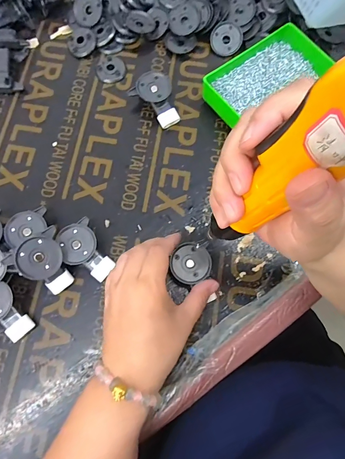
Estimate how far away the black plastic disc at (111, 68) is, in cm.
42.7
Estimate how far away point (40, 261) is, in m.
0.30
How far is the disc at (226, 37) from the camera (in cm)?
43.2
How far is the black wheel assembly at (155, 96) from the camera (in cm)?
39.8
